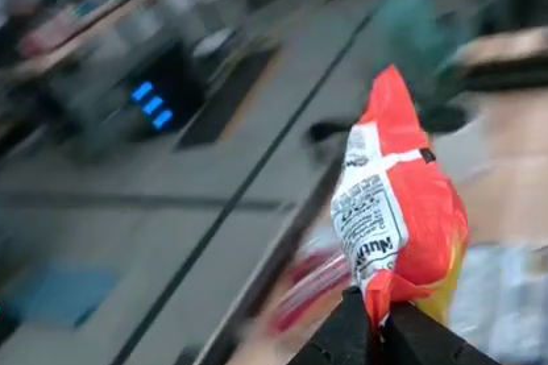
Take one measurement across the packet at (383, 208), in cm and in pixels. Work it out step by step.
True span ≈ 3.1 cm
Opposite edges: (335, 228), (450, 182)
Span in pixels = √((450 − 335)² + (228 − 182)²) = 124 px
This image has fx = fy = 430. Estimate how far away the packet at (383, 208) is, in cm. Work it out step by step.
Distance = focal length × true span ÷ span in pixels = 430 × 3.1 ÷ 124 = 10.8 cm
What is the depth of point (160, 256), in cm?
226.5
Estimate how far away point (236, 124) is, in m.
3.132
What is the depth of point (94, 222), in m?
2.909
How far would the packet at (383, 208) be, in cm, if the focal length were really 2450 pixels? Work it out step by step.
Distance = focal length × true span ÷ span in pixels = 2450 × 3.1 ÷ 124 = 61.2 cm
